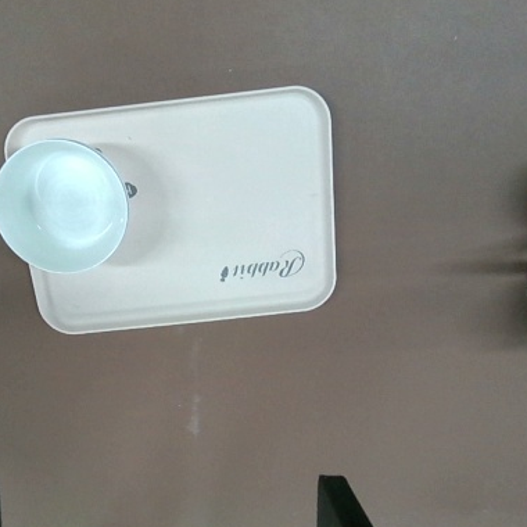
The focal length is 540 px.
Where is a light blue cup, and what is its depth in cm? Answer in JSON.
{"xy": [60, 205], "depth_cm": 51.5}
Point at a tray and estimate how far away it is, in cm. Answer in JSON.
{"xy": [229, 171], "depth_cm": 51.9}
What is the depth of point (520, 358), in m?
0.584
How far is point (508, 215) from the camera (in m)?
0.532
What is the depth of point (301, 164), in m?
0.516
